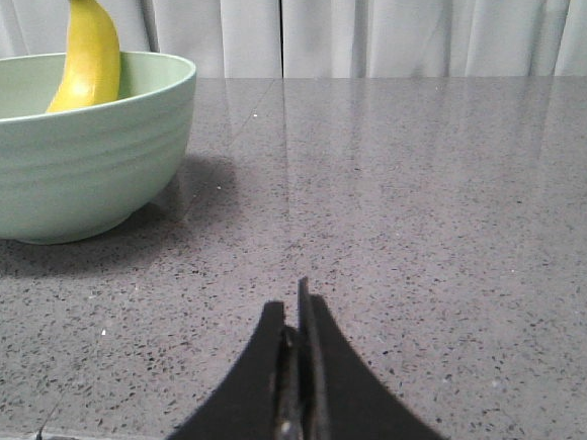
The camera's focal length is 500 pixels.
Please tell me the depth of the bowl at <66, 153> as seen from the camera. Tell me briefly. Roughly 9.8 in.
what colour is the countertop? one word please grey
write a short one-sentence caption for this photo a bowl with a yellow item in it sits on a speckled counter as a dark gripper reaches in.
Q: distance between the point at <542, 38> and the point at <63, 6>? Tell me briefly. The distance is about 27.1 in.
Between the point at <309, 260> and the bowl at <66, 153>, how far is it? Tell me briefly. Approximately 5.7 in.
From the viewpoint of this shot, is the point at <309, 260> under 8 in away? No
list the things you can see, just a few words bowl, yellow object, speckled countertop, black gripper tip
